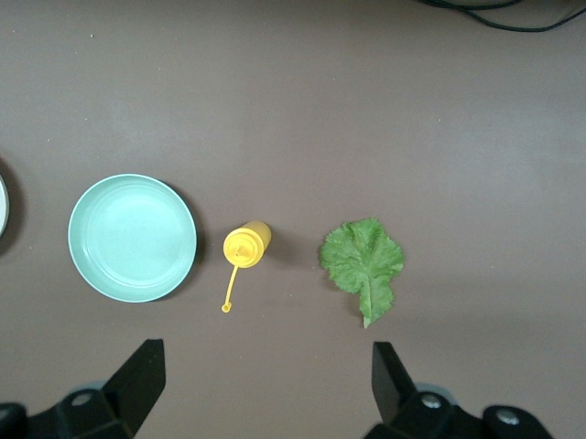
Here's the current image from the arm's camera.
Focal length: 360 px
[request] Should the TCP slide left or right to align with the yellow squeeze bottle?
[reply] left
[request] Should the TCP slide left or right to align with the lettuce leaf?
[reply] right
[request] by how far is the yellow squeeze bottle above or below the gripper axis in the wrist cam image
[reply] 6 mm up
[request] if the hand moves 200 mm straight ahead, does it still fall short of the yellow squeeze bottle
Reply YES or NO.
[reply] YES
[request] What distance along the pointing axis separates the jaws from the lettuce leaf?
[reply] approx. 383 mm
